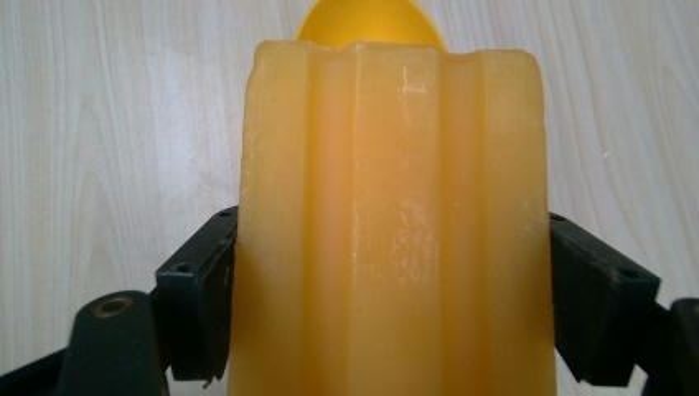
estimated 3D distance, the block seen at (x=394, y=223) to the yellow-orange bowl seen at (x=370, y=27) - 126 millimeters.
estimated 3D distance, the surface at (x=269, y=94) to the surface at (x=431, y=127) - 36 millimeters.
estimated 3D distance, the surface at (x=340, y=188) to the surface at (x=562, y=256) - 49 millimeters.
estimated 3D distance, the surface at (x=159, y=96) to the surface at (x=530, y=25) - 231 millimeters.
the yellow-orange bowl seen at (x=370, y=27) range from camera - 167 millimeters.
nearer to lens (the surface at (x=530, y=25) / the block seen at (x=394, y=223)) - The block seen at (x=394, y=223).
